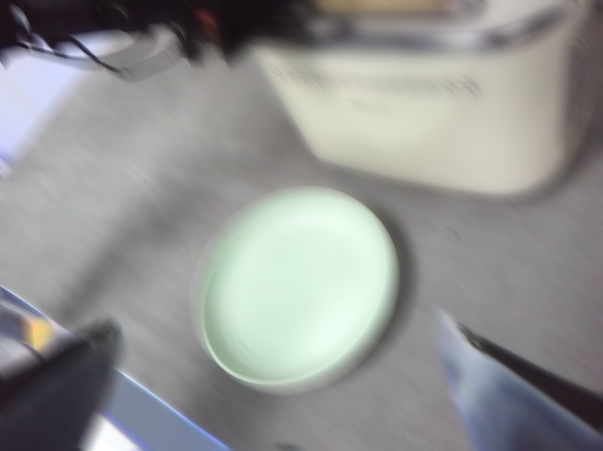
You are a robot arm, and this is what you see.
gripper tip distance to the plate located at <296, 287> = 30.8 cm.
